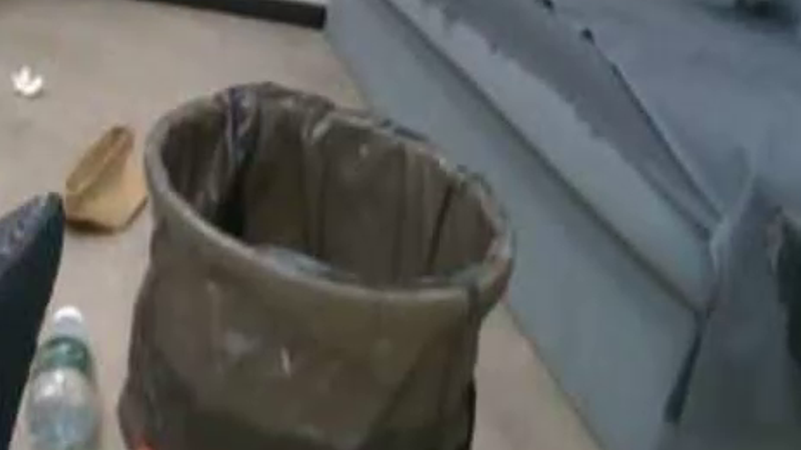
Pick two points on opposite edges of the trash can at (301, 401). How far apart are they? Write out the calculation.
True size ≈ 21.6 cm
Edge pixels: (127, 383), (473, 419)
Size in the image = √((473 − 127)² + (419 − 383)²) = 348 px
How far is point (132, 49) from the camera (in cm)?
158.3
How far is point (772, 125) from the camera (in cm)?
76.2
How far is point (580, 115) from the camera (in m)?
0.898
